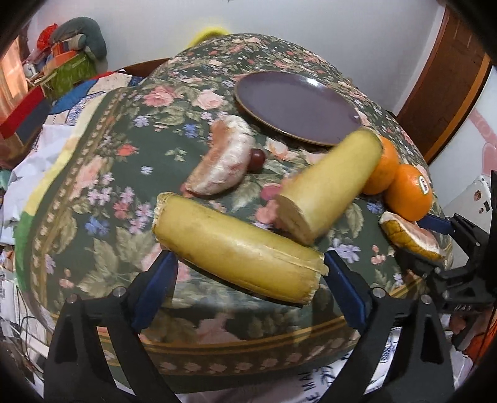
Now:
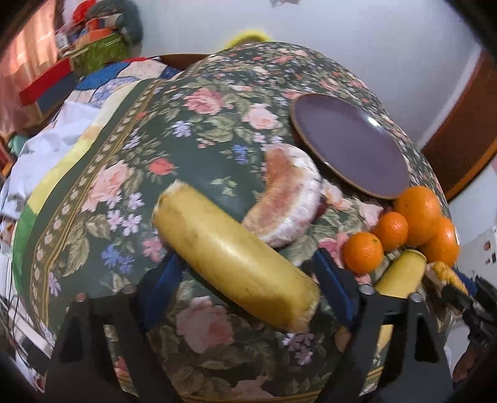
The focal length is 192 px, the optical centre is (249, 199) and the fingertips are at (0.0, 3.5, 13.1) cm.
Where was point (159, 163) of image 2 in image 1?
[124, 148]
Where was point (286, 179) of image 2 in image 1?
[222, 139]
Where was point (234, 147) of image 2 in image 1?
[185, 126]
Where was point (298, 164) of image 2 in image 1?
[231, 125]
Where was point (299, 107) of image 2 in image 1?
[243, 85]
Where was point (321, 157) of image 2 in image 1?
[262, 120]
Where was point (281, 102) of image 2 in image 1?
[228, 85]
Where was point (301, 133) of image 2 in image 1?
[243, 105]
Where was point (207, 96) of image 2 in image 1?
[162, 92]
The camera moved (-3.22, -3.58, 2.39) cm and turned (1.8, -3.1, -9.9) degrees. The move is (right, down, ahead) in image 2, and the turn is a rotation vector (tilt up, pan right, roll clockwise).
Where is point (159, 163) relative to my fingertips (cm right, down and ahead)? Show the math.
Match in image 1: (124, 148)
Lens distortion: too large to triangulate
Depth by eye: about 14.3 cm
Right of the camera: about -7.4 cm
Down from the camera: about -3.0 cm
Offset = (right, down, depth) - fingertips = (-7.4, -3.0, 14.3) - (0.0, 3.5, 13.1) = (-7.4, -6.5, 1.2) cm
Would closing now pinch that exact spot? no
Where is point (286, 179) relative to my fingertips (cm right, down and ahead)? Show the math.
Match in image 1: (222, 139)
Lens distortion: small
With the camera's turn undone = (222, 139) rotated by (-1.8, 3.1, 9.9) degrees = (243, 143)
Shift in x = 243 - 286 = -43 px
Pixels from centre = 243 - 249 = -6 px
Depth = (focal length * move right - pixels from centre * move ahead) / shift = (192 * (-3.22) - (-6) * 2.39) / (-43) = (-618.24 - (-14.34)) / (-43) = -603.9 / (-43) = 14.0 cm
Right of the camera = (x - centre x) * depth / focal length = (286 - 249) * 14.0 / 192 = 2.7 cm
Down from the camera = (y - centre y) * depth / focal length = (179 - 199) * 14.0 / 192 = -1.5 cm
Offset = (right, down, depth) - fingertips = (2.7, -1.5, 14.0) - (0.0, 3.5, 13.1) = (2.7, -5.0, 0.9) cm
Would closing now pinch that exact spot? no
